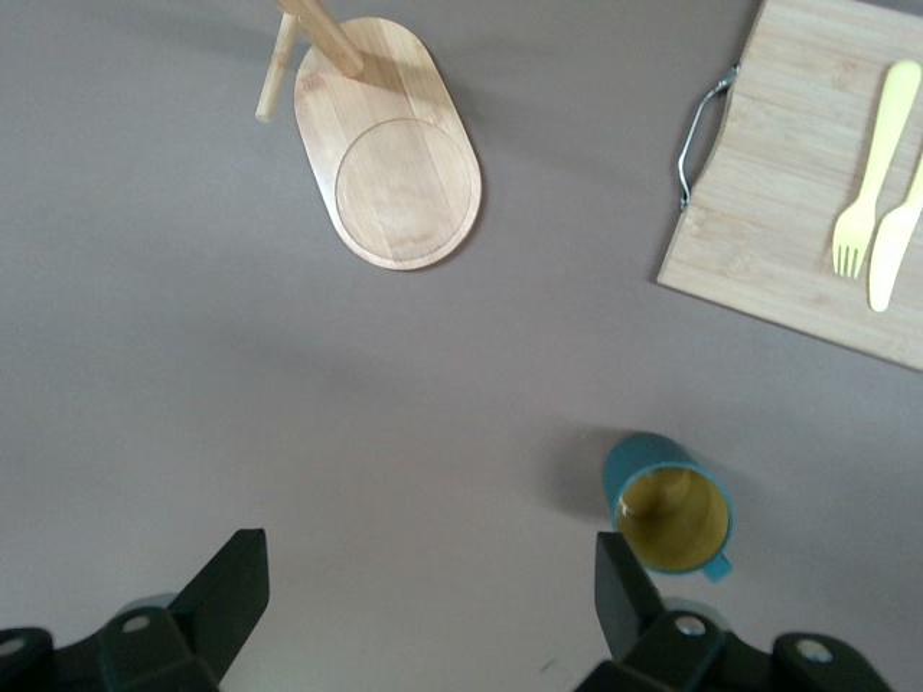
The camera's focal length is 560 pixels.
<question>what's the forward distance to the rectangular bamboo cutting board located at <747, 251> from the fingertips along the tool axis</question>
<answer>28.6cm</answer>
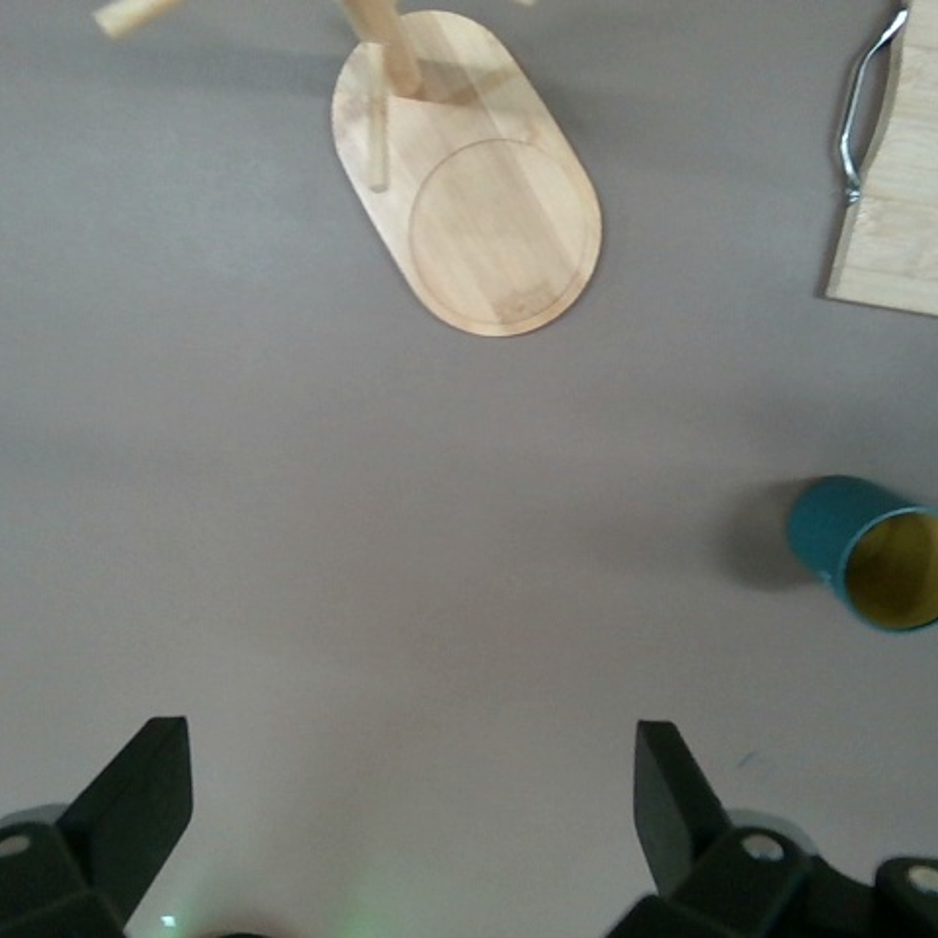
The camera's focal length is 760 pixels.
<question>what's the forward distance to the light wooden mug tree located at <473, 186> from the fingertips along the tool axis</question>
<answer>36.1cm</answer>
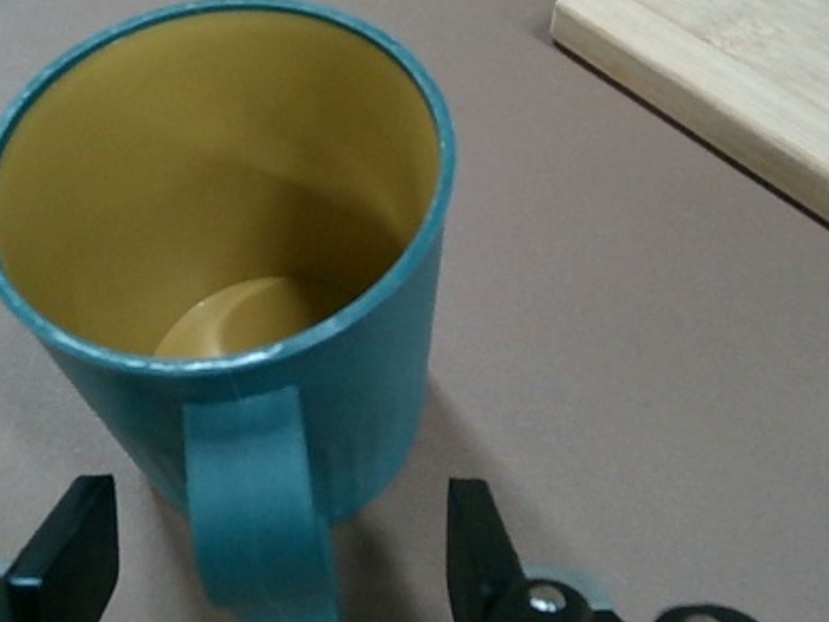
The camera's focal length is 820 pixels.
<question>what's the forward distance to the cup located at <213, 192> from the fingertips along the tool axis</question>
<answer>4.1cm</answer>
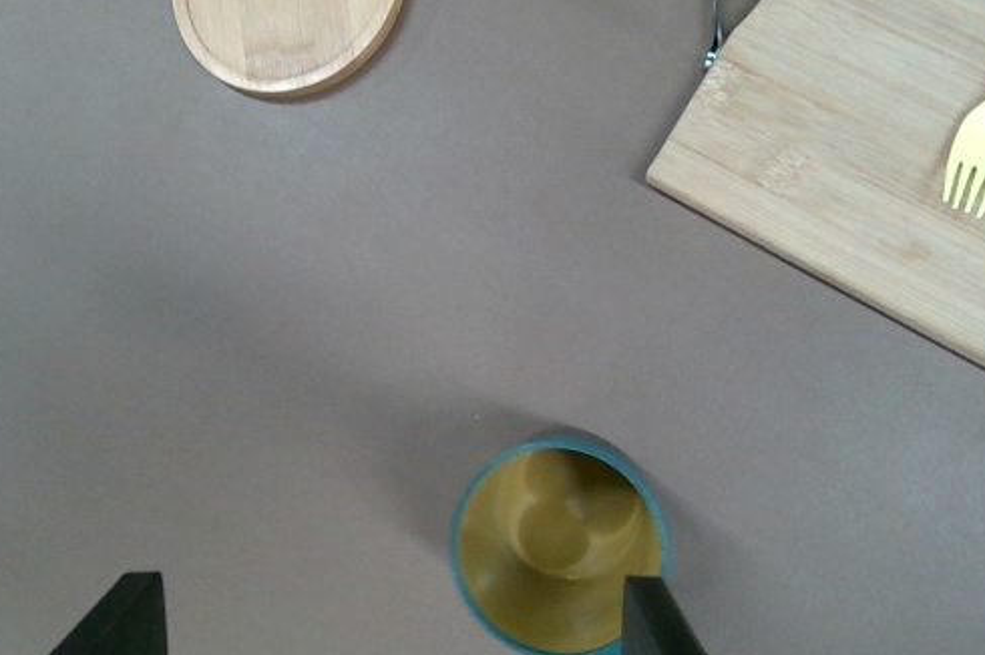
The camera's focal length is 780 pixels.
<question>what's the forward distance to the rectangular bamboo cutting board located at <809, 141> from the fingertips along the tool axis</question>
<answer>20.6cm</answer>
